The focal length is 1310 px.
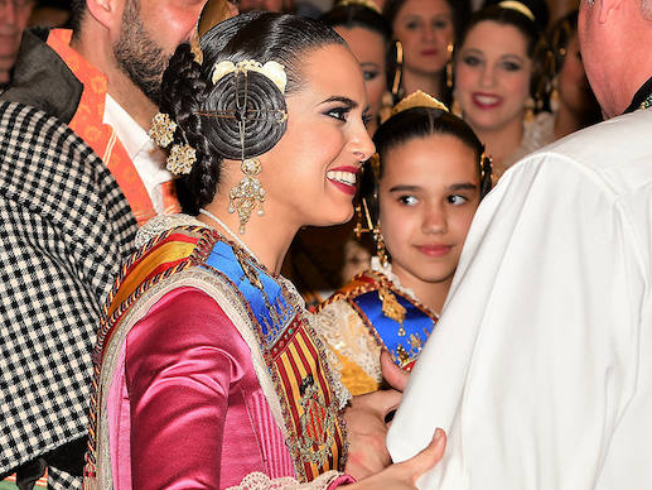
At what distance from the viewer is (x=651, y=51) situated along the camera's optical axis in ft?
6.09

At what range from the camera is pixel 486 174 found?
354 cm

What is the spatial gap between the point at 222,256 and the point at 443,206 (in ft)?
4.76

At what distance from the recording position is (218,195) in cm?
218

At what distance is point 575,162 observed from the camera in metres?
1.66

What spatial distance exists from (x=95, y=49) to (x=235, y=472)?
1.24 m

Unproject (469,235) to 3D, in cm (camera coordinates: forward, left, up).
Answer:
(176, -19, 1)

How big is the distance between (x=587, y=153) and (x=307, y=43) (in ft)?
2.07

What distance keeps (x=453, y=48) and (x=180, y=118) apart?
124 inches

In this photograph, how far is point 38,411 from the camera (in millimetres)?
2245

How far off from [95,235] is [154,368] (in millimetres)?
631

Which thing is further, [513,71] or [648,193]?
[513,71]

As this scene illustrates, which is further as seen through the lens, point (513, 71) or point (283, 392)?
point (513, 71)

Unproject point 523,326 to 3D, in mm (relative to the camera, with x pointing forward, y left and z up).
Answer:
(1610, -240, -99)

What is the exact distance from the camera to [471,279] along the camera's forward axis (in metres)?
1.67

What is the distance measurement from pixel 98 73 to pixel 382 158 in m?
0.96

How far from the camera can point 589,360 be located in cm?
158

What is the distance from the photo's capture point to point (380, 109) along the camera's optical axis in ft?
15.1

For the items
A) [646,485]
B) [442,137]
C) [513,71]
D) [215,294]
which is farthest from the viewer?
[513,71]

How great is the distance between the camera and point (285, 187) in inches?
84.0

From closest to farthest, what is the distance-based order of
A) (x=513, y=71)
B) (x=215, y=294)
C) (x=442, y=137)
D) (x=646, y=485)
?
(x=646, y=485) → (x=215, y=294) → (x=442, y=137) → (x=513, y=71)

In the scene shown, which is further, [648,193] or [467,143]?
[467,143]

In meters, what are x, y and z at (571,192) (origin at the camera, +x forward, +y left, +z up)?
(1.64, -0.30, 0.07)
